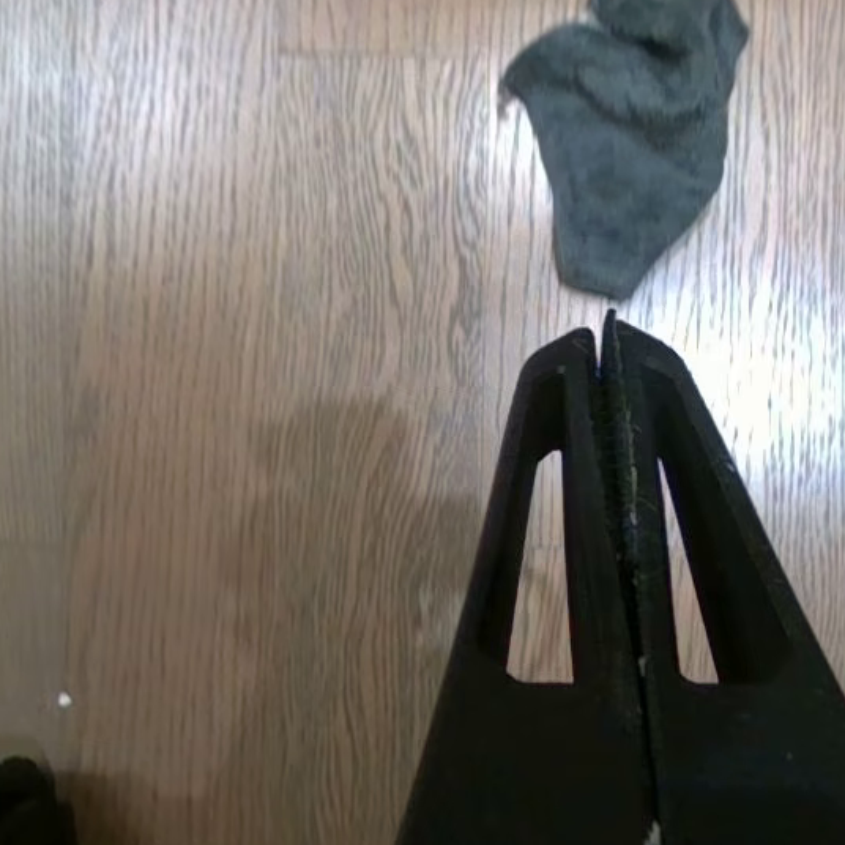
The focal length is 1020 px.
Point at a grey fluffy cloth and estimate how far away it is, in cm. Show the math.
Position in the image: (617, 81)
Edge pixels: (529, 114), (726, 151)
Size in the image = √((726 − 529)² + (151 − 114)²) = 200 px
Actual size ≈ 11.8 cm
Distance = focal length × actual size / size in the image = 1020 × 11.8 / 200 = 60.2 cm
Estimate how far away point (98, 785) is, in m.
0.607
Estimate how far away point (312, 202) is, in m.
0.611
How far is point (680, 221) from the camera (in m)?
0.587
